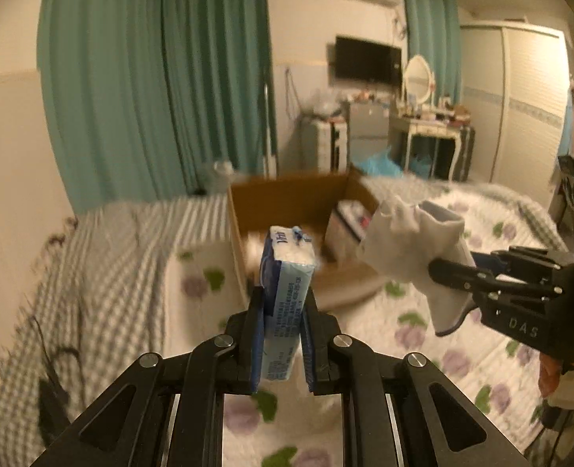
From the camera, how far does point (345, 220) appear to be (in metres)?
0.35

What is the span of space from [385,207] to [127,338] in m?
0.32

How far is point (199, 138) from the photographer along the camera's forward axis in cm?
200.5

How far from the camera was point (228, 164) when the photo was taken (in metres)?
1.55

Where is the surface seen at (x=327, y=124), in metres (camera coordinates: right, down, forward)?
(0.318, -0.832, 1.729)

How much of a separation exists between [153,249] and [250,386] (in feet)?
1.39

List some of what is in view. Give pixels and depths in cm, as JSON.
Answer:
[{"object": "grey checked blanket", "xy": [97, 267], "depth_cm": 29.2}, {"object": "wall TV", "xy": [368, 61], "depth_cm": 178.2}, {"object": "blue tissue pack", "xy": [287, 283], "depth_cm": 9.5}]

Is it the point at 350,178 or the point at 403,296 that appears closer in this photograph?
the point at 403,296

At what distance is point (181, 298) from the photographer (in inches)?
12.89

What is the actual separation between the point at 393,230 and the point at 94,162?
108.3cm

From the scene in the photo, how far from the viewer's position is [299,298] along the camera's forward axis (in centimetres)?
9.8

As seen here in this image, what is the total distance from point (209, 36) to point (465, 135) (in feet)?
8.91

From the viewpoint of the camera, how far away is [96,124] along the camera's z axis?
70.6 cm

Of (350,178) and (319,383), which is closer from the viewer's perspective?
(319,383)

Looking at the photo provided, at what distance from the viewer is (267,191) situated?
390 millimetres

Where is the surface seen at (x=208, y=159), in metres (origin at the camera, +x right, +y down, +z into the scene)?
(-0.729, -0.685, 2.111)

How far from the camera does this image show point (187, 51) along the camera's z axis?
1.54 metres

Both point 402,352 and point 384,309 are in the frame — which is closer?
point 402,352
